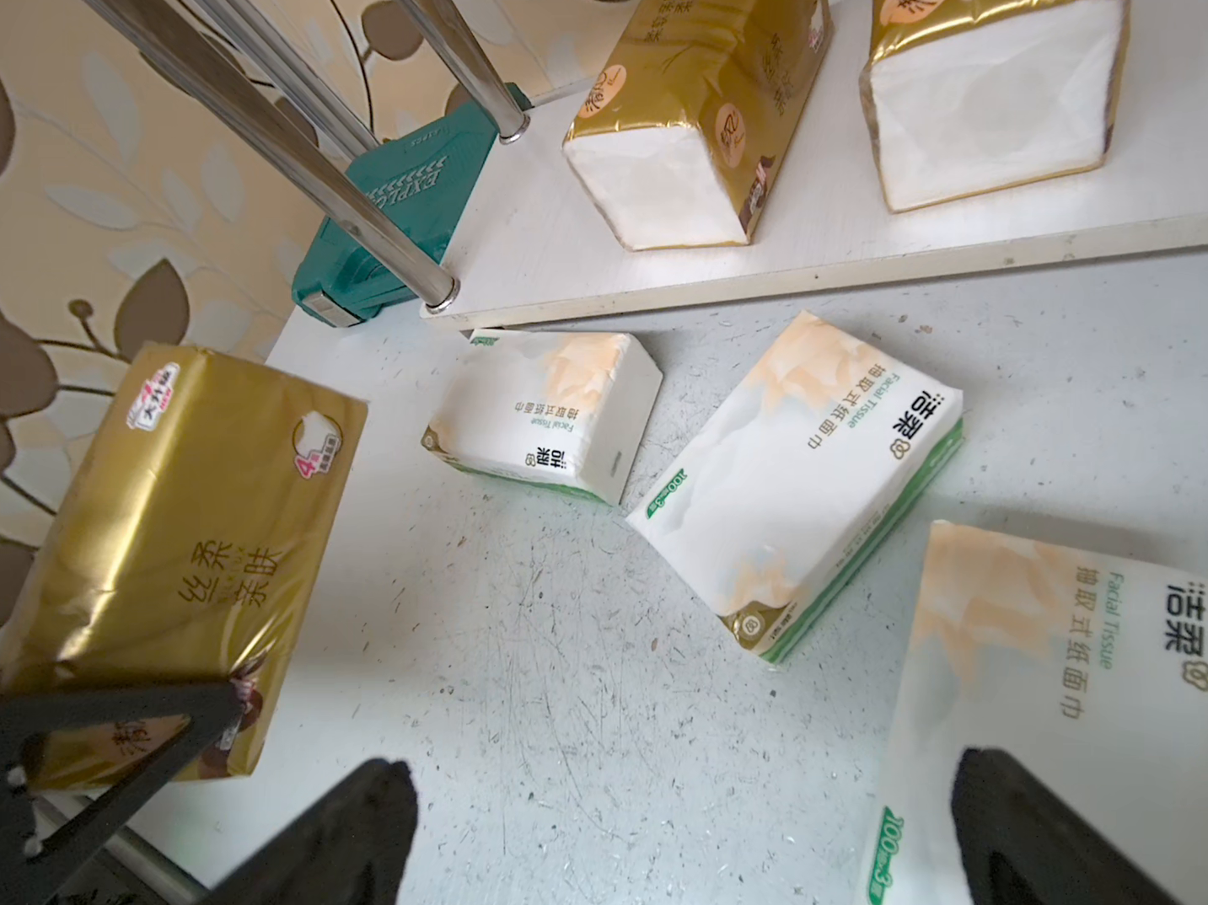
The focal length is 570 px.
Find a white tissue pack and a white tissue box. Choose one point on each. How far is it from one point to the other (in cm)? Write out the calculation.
White tissue pack: at (1071, 655), depth ≈ 18.3 cm
White tissue box: at (543, 412), depth ≈ 33.2 cm
Offset in the image plane ≈ 22.2 cm
Depth offset = 33.2 - 18.3 = 14.9 cm
Straight-line distance = sqrt(offset in the image plane^2 + depth offset^2) = sqrt(22.2^2 + 14.9^2) = 26.7 cm
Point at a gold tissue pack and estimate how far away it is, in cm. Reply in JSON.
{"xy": [172, 577], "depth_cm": 21.2}
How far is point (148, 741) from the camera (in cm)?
21.9
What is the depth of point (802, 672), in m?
0.269
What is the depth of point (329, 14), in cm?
61.5
